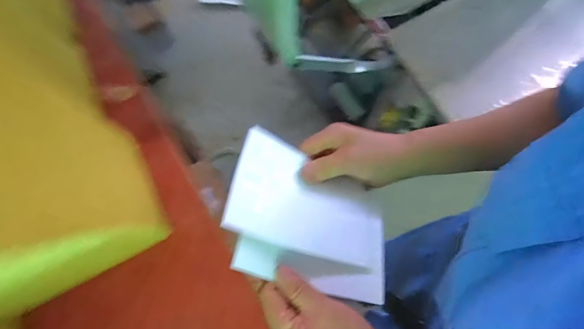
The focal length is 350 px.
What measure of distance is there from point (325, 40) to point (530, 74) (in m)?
1.801

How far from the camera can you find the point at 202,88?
130.0cm

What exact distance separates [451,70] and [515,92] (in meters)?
1.623

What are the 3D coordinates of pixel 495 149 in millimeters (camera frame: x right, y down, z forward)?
(216, -16, 368)

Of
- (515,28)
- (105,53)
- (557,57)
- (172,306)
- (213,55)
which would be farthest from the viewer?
(557,57)

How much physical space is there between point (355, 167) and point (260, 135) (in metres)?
0.110

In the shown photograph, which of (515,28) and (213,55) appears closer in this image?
(515,28)

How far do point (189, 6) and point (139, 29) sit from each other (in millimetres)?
242

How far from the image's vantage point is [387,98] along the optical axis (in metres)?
1.005

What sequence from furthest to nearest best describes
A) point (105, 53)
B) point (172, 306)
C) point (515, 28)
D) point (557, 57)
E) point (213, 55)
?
point (557, 57), point (213, 55), point (105, 53), point (515, 28), point (172, 306)

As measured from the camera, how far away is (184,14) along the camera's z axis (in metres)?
1.335

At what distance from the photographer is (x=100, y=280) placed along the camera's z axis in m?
0.330

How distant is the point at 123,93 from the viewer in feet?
1.290

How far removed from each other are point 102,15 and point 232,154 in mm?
618

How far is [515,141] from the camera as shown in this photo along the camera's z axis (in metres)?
0.360

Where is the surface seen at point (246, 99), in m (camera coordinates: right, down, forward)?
(-0.175, -0.254, 1.348)

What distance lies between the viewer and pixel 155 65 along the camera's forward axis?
1210 mm

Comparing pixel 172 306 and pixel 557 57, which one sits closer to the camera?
pixel 172 306

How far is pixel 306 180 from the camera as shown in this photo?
0.377 metres

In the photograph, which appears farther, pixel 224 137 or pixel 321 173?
pixel 224 137

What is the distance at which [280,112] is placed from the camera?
1.373m

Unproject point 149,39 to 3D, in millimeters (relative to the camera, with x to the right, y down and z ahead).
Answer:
(-495, -436, 1208)

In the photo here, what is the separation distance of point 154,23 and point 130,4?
0.093 meters
